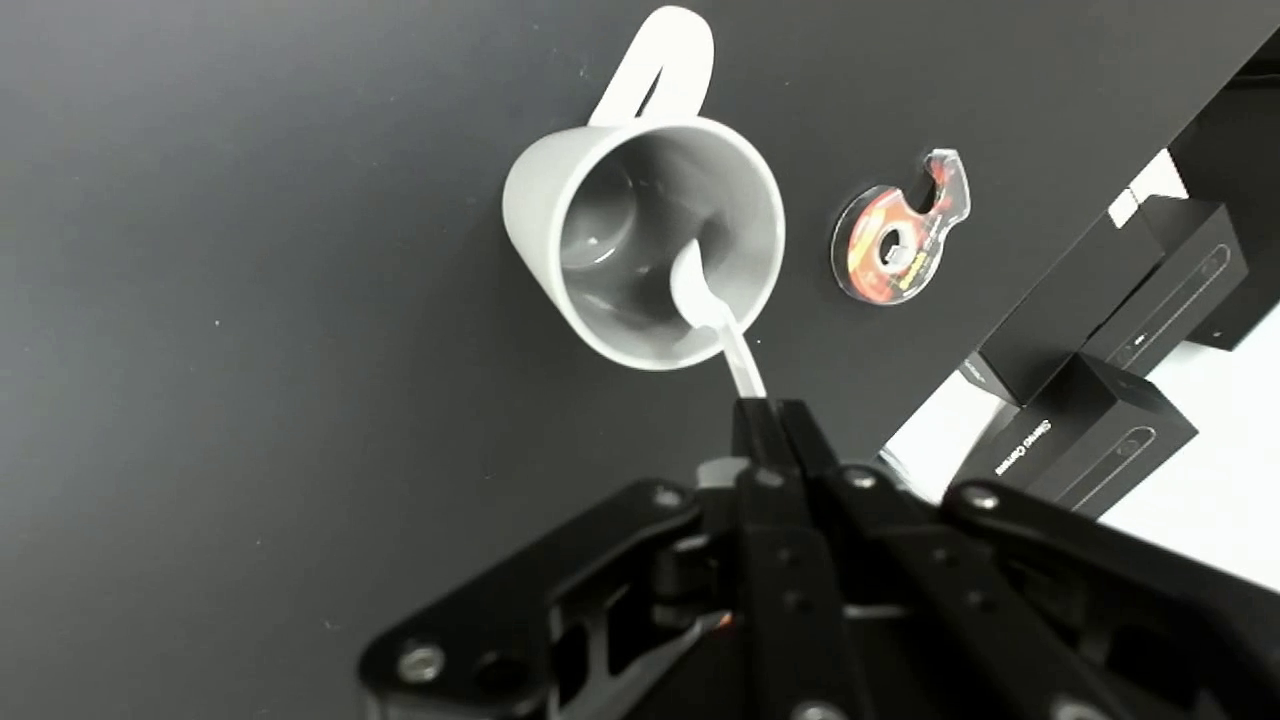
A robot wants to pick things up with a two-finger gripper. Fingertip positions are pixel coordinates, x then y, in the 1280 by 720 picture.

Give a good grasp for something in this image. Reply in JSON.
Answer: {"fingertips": [[844, 307], [907, 184]]}

